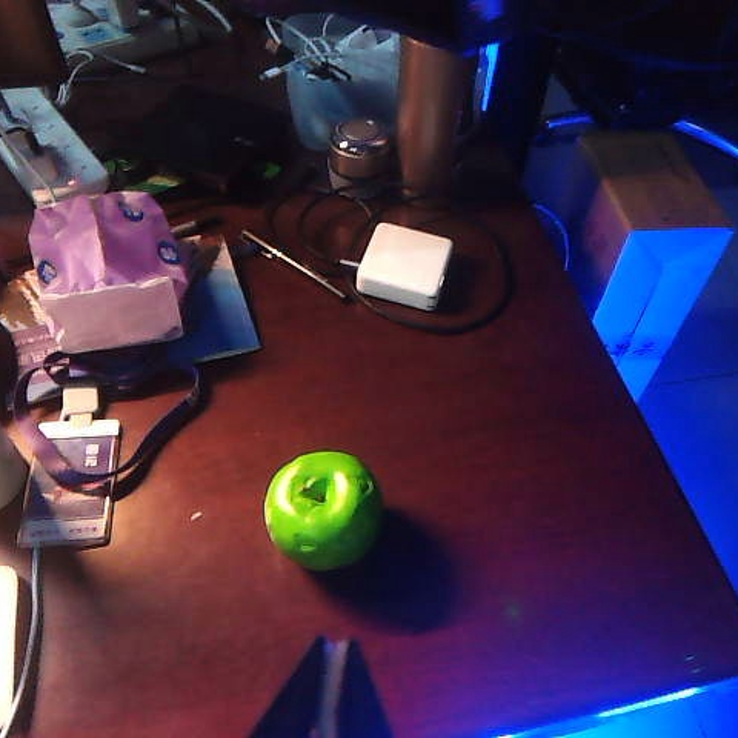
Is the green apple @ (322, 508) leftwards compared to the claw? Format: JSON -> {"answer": true}
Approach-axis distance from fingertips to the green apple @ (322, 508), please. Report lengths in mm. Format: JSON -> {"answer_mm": 296}
